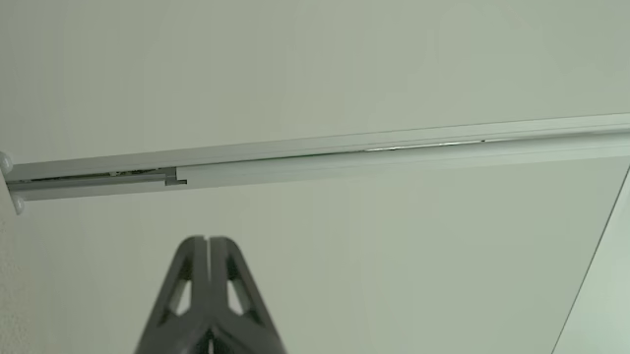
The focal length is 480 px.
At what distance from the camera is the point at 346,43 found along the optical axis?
1.882 ft

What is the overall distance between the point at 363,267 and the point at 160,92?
0.395 metres

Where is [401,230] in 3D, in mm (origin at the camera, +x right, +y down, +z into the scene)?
(120, 79, 721)

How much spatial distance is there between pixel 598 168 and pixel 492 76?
230mm

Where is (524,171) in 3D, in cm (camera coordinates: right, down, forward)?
(27.6, -0.5, 71.2)

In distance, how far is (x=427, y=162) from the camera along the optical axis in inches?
26.80

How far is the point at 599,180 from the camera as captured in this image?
747mm

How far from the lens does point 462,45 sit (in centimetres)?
60.1

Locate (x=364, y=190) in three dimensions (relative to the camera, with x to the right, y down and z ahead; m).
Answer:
(0.064, 0.020, 0.677)

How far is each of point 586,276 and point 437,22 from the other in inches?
20.30

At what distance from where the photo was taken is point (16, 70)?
0.501 m

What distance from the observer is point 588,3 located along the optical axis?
61.2 centimetres

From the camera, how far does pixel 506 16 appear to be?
59.6 centimetres

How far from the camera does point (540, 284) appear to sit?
833 millimetres

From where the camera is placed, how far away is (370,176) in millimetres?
660

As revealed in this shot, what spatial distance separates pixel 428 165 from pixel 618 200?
0.302 m

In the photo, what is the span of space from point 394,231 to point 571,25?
1.061ft

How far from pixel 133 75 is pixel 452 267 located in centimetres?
54.0
